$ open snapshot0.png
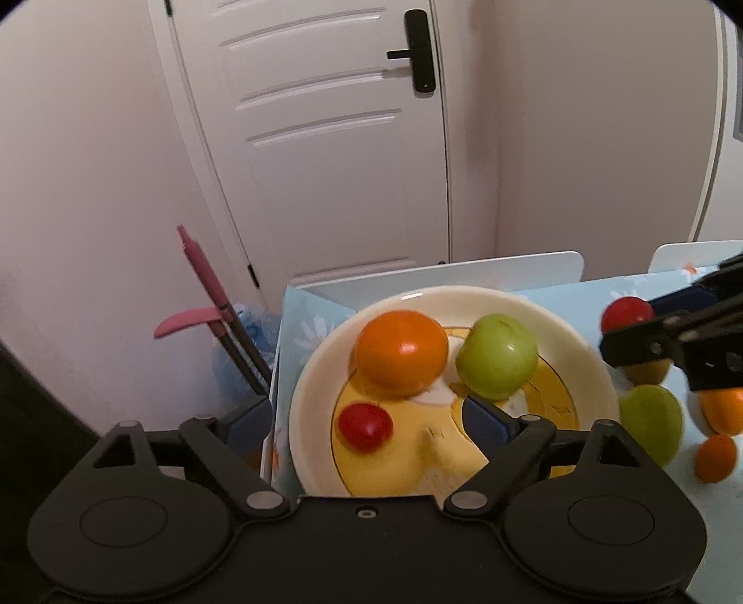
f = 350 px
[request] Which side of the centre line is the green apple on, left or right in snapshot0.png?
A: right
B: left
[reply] A
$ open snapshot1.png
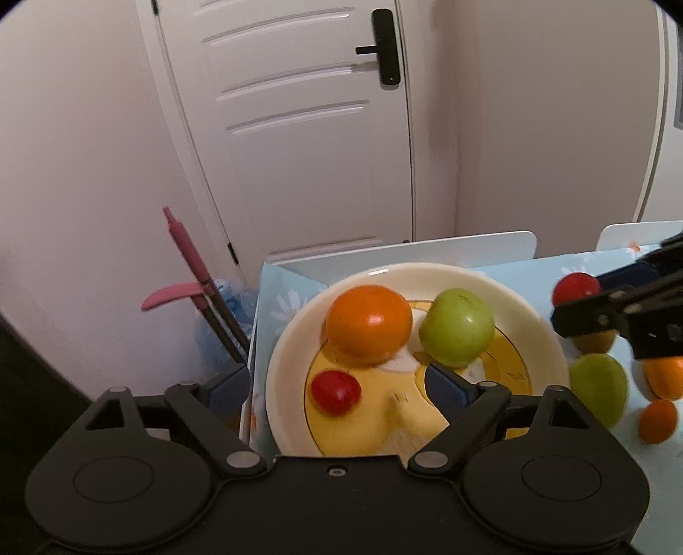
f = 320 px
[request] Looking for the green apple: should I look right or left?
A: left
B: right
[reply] B
